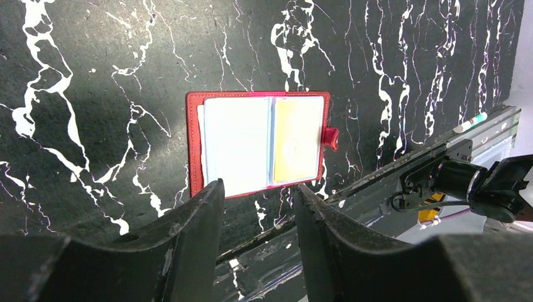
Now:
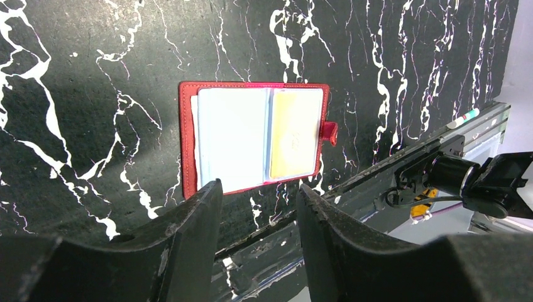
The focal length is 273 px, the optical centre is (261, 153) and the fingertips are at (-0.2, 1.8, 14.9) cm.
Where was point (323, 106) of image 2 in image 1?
[324, 113]
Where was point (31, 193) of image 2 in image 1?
[53, 195]
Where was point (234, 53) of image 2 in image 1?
[238, 65]
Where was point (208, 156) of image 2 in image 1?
[214, 162]
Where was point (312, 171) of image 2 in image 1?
[315, 175]
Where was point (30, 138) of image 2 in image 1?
[54, 146]
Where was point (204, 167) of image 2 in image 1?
[210, 172]
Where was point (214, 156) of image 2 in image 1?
[219, 162]
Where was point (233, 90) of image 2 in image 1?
[237, 100]
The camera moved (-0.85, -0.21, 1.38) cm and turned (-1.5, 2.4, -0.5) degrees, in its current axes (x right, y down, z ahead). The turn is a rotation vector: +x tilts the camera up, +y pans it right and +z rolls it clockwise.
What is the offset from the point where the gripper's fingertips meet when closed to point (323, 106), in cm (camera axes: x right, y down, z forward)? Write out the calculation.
Match in image 1: (324, 113)
Lens distortion: small
With the camera's turn undone = (324, 113) rotated by (1.5, -2.4, 0.5) degrees = (313, 107)
Parallax in x = 313 - 323 = -10 px
Pixels from centre = 313 - 261 = 52 px
Depth = (focal length * move right - pixels from centre * move ahead) / parallax = (273 * (-0.85) - 52 * 1.38) / (-10) = (-232.05 - 71.76) / (-10) = -303.81 / (-10) = 30.4 cm
Right of the camera = (x - centre x) * depth / focal length = (323 - 261) * 30.4 / 273 = 6.9 cm
Down from the camera = (y - centre y) * depth / focal length = (106 - 153) * 30.4 / 273 = -5.2 cm
Offset = (right, down, depth) - fingertips = (6.9, -5.2, 30.4) - (-0.2, 1.8, 14.9) = (7.1, -7.0, 15.5) cm
Between the fingers? no
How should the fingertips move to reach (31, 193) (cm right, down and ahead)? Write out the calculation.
Match in image 1: (53, 195)
Lens distortion: small
With the camera's turn undone = (53, 195) rotated by (1.5, -2.4, 0.5) degrees = (35, 187)
Parallax in y = 187 - 193 = -6 px, too small to triangulate
Depth by eye: about 18.4 cm
Right of the camera: about -15.8 cm
Down from the camera: about 2.7 cm
Offset = (right, down, depth) - fingertips = (-15.8, 2.7, 18.4) - (-0.2, 1.8, 14.9) = (-15.6, 0.9, 3.5) cm
Between the fingers? no
